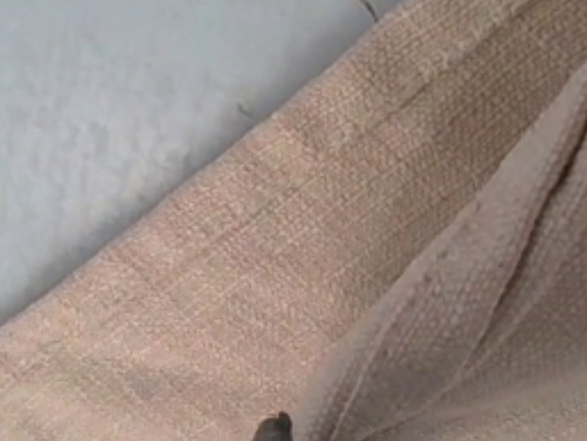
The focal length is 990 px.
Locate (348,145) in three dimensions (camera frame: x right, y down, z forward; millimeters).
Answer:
(8, -11, 144)

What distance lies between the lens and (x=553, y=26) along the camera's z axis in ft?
0.412

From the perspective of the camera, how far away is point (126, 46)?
15.5 centimetres

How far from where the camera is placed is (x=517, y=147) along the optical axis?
0.130 meters

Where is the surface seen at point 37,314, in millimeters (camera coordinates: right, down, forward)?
(-48, 18, 188)

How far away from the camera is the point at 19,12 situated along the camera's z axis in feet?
0.521

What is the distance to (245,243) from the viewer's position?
0.527 feet

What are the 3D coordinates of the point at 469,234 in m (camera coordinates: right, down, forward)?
(0.024, 0.002, 0.132)

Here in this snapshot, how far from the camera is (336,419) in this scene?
0.133 meters

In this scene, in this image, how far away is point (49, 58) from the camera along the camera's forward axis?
0.530 feet

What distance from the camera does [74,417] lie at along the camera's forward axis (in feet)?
0.660

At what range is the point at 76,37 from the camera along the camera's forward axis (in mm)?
157
